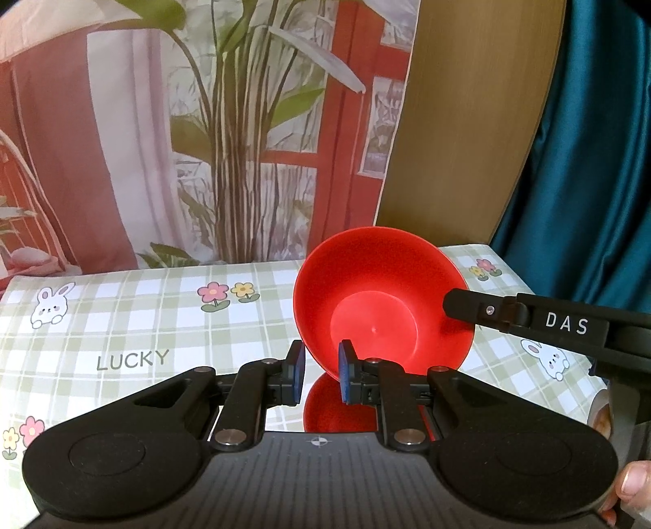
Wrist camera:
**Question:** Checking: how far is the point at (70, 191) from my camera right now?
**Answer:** Its depth is about 0.273 m.

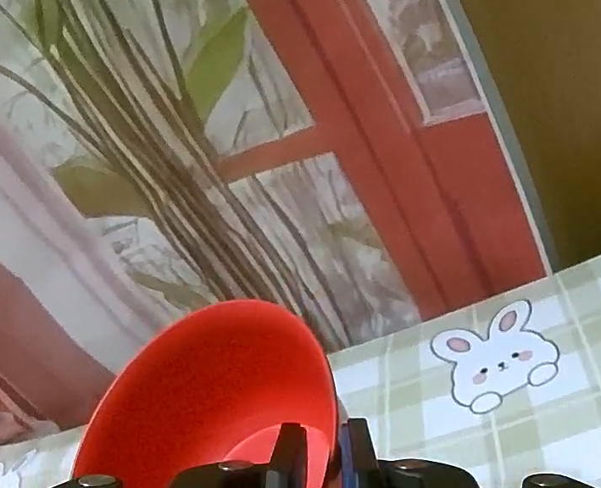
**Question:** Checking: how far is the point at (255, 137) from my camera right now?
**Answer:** Its depth is about 0.415 m.

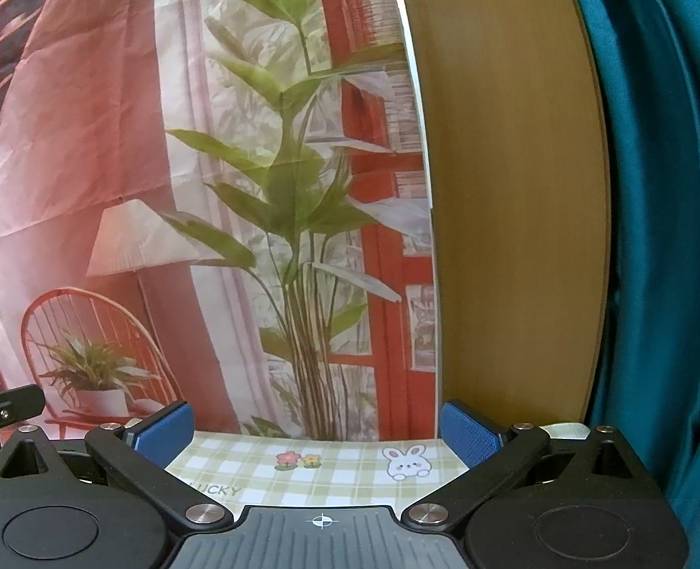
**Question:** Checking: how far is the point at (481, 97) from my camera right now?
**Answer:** Its depth is about 0.492 m.

